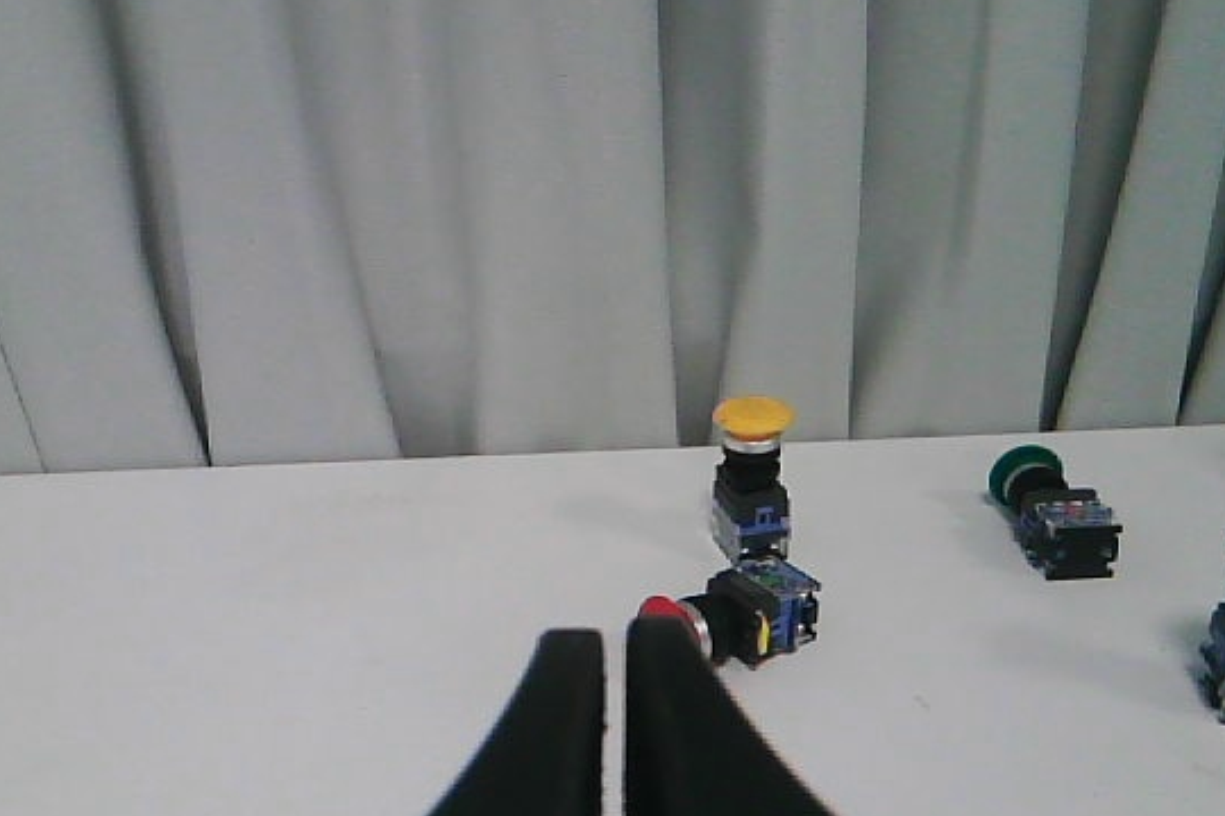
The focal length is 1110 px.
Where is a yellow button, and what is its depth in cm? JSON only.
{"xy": [747, 415], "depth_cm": 53.1}
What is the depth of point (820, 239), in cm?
62.0
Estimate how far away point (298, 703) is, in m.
0.47
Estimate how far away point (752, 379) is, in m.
0.66
